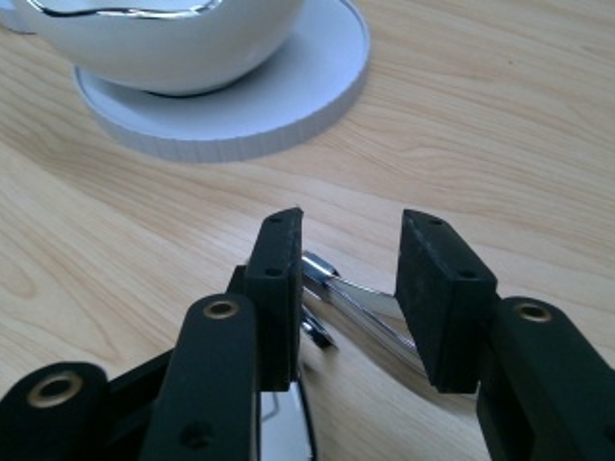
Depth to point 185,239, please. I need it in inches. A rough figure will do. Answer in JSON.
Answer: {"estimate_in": 7}
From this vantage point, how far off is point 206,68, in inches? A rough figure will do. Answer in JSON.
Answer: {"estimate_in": 7}
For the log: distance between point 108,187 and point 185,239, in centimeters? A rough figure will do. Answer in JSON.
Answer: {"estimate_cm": 5}
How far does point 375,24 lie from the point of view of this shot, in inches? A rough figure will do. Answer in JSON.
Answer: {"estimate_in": 11}
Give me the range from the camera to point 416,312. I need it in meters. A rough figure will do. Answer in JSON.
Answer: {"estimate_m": 0.09}
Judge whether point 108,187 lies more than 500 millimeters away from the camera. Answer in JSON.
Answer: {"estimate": false}
